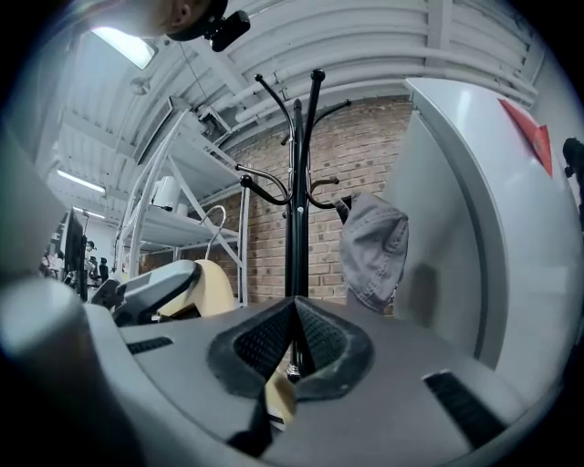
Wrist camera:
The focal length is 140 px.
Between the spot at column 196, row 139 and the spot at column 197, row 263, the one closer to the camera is the spot at column 197, row 263.
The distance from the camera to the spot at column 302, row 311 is 94 millimeters.
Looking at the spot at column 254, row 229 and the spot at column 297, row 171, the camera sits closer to the spot at column 297, row 171.
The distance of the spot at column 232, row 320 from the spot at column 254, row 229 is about 941 millimeters.
